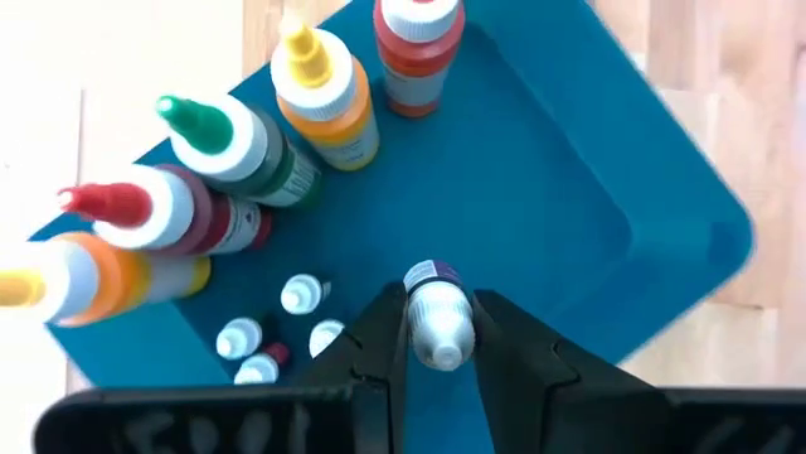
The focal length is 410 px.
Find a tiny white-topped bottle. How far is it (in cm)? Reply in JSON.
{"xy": [306, 290], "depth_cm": 18.7}
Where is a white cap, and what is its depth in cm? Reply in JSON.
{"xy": [421, 20], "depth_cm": 13.9}
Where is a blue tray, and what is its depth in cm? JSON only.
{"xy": [549, 187], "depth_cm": 23.0}
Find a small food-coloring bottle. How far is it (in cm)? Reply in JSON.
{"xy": [320, 80], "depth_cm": 13.0}
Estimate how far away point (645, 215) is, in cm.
22.1
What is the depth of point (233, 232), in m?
0.17
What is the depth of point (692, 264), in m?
0.19
